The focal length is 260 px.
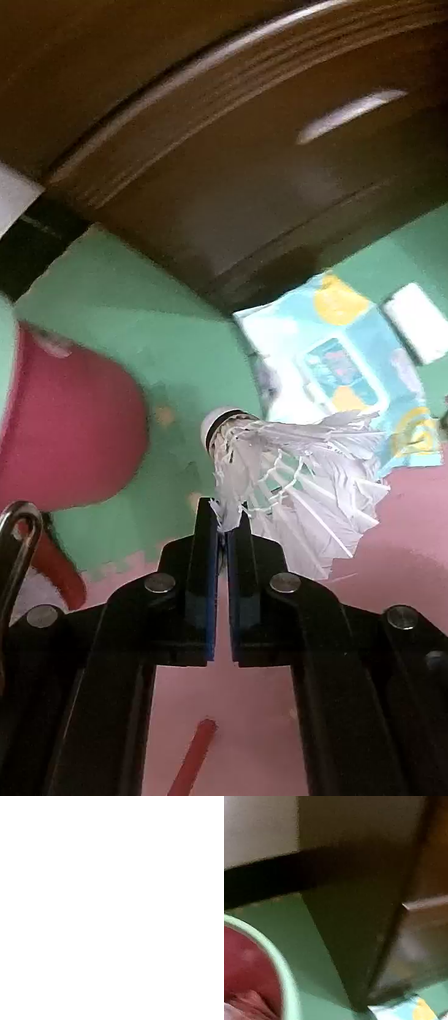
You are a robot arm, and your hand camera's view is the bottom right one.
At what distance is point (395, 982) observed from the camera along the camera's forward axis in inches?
15.57

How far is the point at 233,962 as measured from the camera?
0.323 metres

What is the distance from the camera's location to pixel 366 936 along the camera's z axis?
338 millimetres

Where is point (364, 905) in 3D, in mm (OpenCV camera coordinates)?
(35, -4, 321)

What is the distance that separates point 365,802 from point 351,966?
10.53 inches

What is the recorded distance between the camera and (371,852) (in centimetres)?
27.2

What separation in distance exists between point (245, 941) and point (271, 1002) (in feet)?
0.418

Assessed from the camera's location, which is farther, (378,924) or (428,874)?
(378,924)

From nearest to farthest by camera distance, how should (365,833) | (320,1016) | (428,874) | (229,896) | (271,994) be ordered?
1. (428,874)
2. (365,833)
3. (271,994)
4. (320,1016)
5. (229,896)

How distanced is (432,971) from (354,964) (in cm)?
14.7

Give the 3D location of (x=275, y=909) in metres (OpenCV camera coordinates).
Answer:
(-0.150, -0.001, 0.631)

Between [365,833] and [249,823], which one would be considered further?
[249,823]

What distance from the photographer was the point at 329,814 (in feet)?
1.163

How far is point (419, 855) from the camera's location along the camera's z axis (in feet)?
0.672

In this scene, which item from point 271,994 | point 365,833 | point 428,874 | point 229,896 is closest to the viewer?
point 428,874

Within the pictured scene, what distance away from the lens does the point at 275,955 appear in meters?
0.241

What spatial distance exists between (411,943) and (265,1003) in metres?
0.230

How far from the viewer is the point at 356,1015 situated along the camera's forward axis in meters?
0.452

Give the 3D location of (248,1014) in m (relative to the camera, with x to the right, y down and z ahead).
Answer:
(-0.131, 0.150, 0.338)

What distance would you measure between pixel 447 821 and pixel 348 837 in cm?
15.4

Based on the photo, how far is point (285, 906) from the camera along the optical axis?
25.14 inches

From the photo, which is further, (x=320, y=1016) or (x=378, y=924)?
(x=320, y=1016)

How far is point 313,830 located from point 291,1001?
1.072 feet
